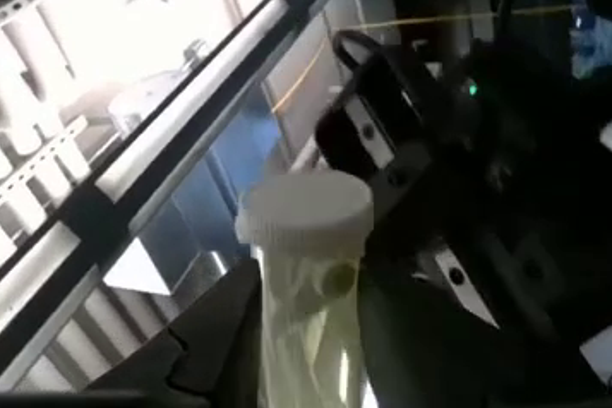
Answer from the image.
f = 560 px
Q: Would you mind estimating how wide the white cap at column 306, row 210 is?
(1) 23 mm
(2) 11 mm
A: (1)
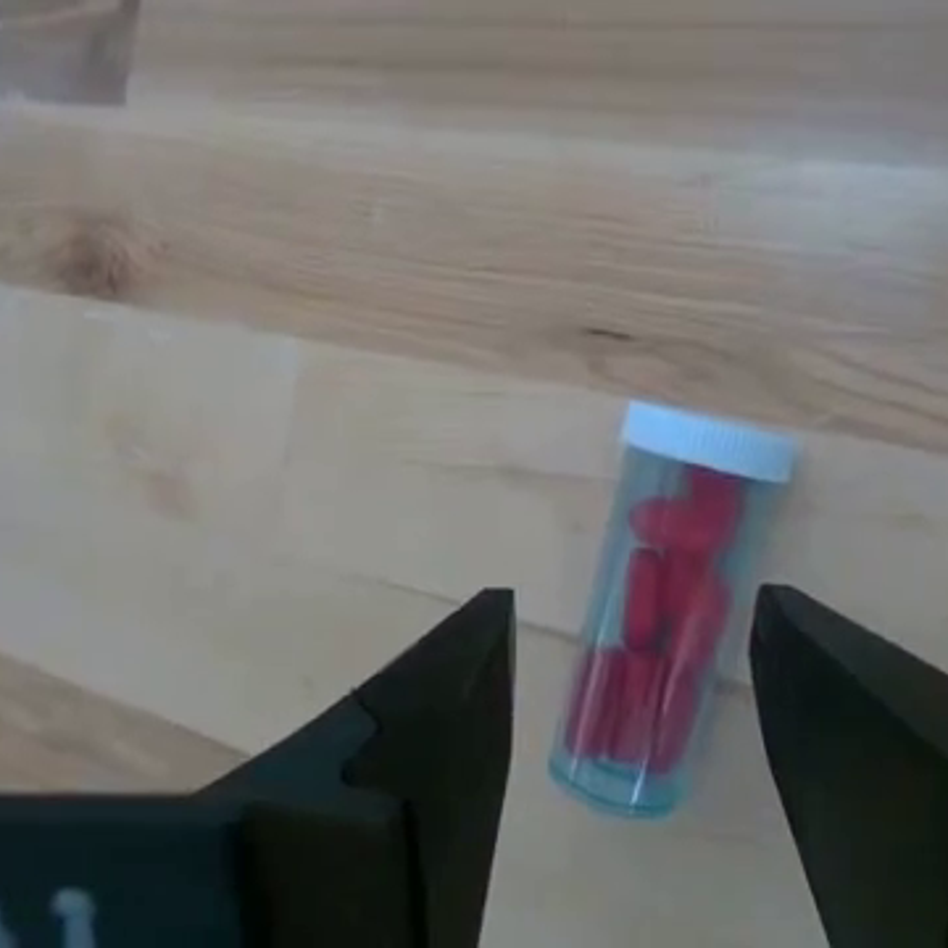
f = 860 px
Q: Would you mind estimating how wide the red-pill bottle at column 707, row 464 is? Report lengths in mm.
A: 24 mm
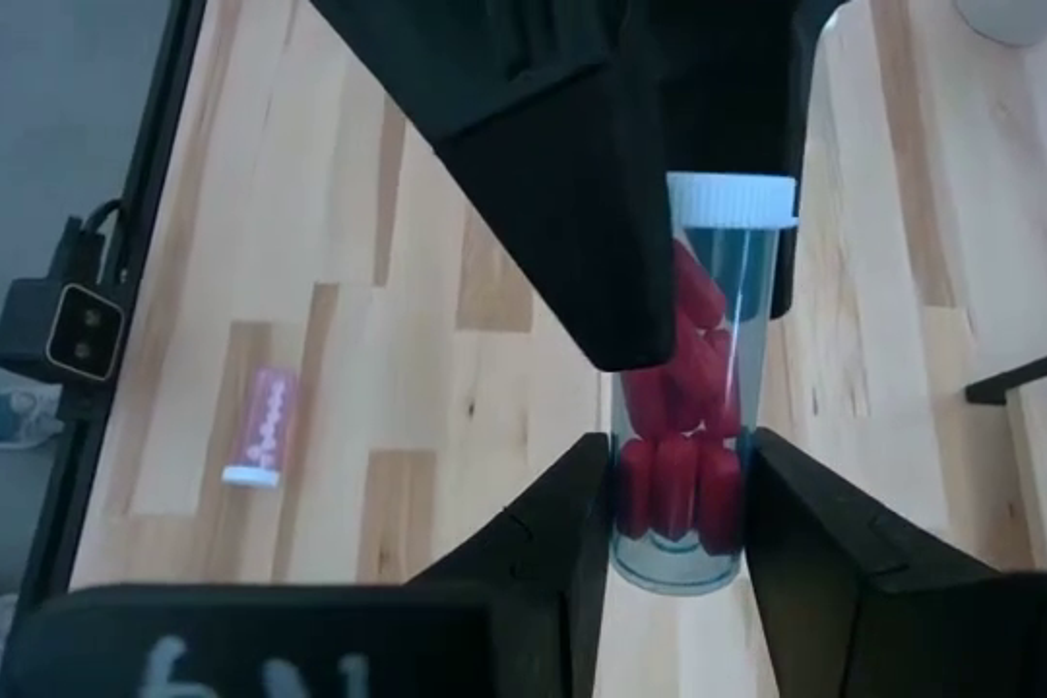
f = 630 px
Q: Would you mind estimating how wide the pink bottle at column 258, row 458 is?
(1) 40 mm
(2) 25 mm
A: (2)
